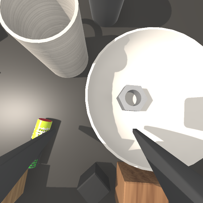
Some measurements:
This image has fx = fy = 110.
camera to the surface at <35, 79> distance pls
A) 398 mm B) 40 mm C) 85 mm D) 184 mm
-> D
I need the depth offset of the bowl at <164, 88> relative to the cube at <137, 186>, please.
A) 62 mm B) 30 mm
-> A
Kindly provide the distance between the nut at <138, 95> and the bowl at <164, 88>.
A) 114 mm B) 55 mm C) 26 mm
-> B
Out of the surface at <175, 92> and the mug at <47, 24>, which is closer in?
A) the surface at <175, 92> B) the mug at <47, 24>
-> B
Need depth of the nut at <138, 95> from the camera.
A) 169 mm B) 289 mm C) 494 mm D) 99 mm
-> A
